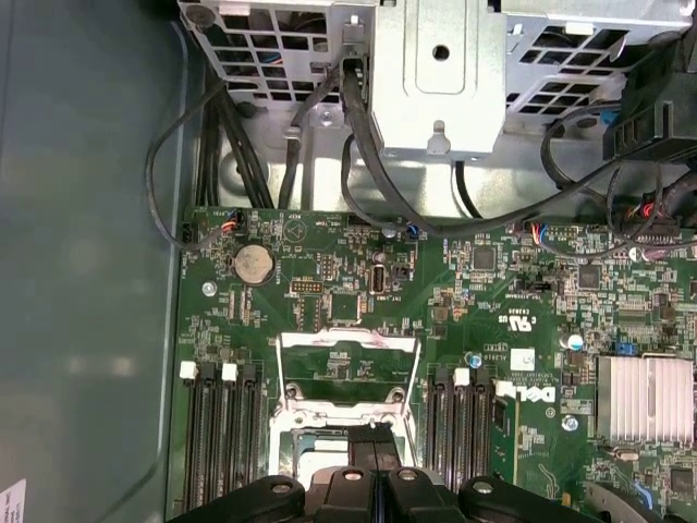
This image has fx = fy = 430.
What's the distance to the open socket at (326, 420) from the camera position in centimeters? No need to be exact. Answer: About 22 cm from the camera.
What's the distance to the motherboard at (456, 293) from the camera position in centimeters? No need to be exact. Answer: About 23 cm from the camera.
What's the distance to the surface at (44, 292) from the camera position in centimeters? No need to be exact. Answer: About 12 cm from the camera.
